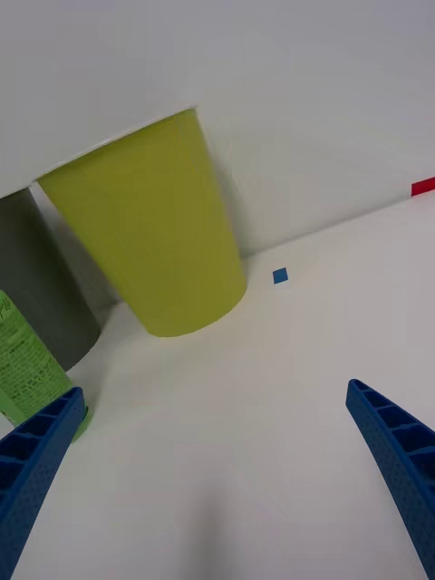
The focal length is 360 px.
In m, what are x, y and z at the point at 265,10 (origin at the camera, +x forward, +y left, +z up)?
(0.429, -0.060, 0.343)

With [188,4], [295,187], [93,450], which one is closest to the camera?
[93,450]

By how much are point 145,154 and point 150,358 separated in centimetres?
22.9

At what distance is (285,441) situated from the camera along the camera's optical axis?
0.255 m

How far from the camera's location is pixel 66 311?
0.480 m

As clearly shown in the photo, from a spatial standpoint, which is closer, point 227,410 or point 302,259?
point 227,410

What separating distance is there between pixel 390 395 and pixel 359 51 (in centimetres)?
42.9

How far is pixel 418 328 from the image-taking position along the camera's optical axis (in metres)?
0.299

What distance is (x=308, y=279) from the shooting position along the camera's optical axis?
441mm

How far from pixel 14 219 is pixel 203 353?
0.271 metres

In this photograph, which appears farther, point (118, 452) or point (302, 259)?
point (302, 259)

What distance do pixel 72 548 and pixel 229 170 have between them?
46.5 cm

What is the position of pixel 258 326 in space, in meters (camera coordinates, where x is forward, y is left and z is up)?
(0.394, -0.047, -0.040)

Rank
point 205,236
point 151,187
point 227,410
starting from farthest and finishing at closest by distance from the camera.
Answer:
point 205,236 > point 151,187 > point 227,410

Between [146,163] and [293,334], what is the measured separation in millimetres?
222

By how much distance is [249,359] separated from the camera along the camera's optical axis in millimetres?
352

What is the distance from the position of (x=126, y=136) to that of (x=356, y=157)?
34.2 cm

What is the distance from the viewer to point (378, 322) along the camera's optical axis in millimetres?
326

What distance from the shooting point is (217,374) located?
35.1 centimetres

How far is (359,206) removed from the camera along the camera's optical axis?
53.9 centimetres

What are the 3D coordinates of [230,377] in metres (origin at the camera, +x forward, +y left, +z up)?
(0.340, -0.014, -0.083)

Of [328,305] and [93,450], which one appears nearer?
[93,450]

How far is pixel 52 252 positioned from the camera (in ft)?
1.543
